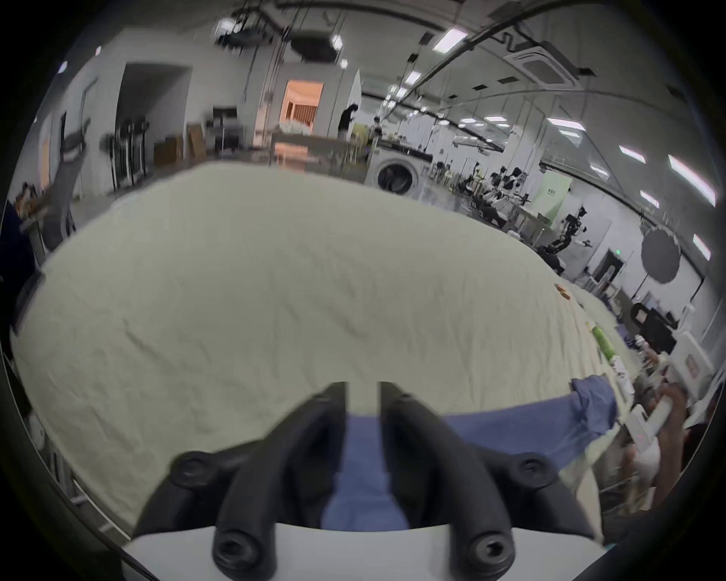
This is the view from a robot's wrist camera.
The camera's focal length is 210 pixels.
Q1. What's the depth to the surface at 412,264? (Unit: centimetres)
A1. 45.1

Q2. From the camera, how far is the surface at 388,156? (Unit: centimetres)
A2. 178.6

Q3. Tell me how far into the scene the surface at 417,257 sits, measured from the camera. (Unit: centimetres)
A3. 48.3

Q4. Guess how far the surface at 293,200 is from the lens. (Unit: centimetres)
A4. 56.3

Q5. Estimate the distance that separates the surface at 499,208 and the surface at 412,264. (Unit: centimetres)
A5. 530.9

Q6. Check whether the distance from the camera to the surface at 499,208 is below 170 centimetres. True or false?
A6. false

